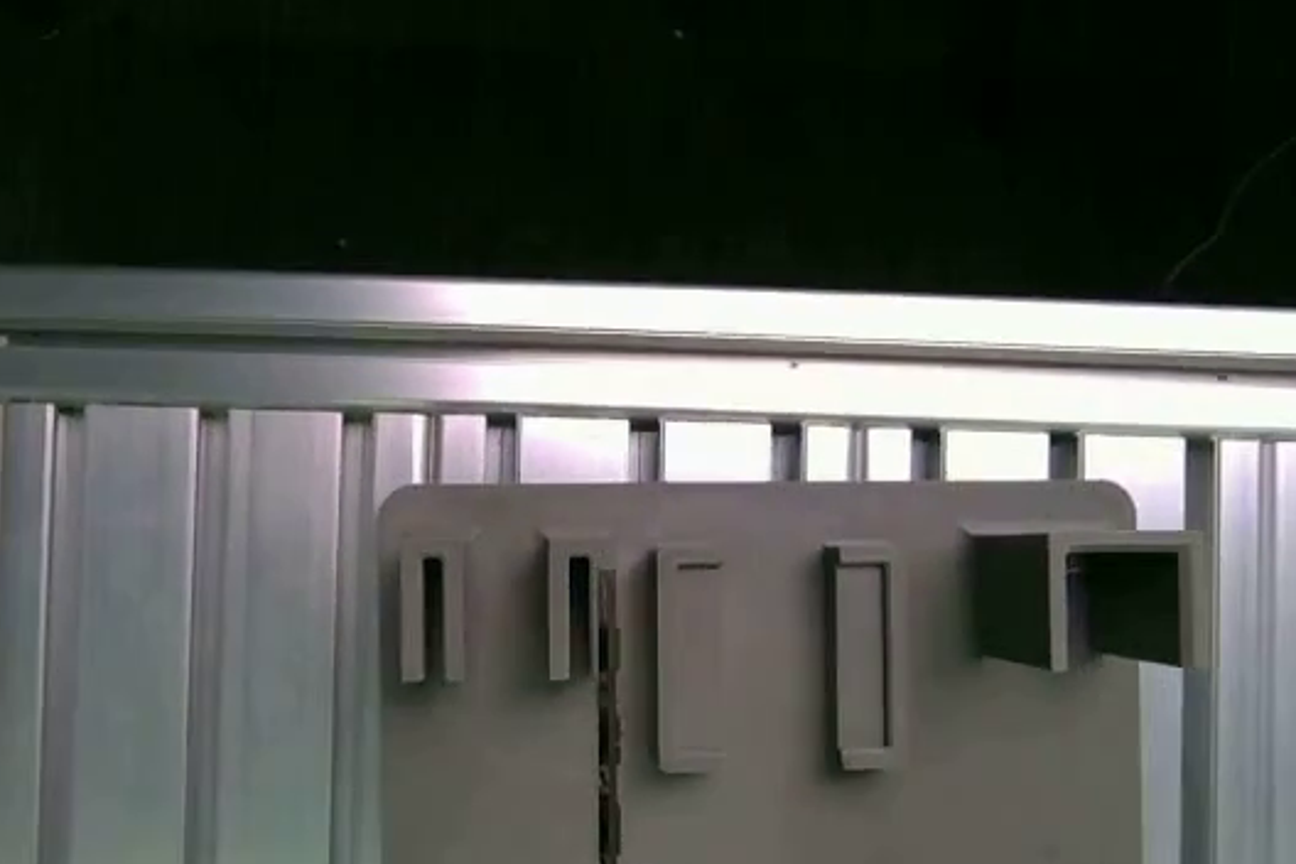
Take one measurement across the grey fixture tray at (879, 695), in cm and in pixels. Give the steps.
Physical size ≈ 20.7 cm
Opposite edges: (384, 778), (1140, 778)
Size in pixels = 1140 - 384 = 756 px
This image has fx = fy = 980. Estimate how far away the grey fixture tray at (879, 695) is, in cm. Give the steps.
Depth = focal length · physical size / size in pixels = 980 · 20.7 / 756 = 26.8 cm
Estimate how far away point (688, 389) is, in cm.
27.0
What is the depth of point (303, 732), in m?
0.264
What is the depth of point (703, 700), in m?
0.254
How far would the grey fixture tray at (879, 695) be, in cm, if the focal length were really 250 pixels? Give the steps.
Depth = focal length · physical size / size in pixels = 250 · 20.7 / 756 = 6.8 cm
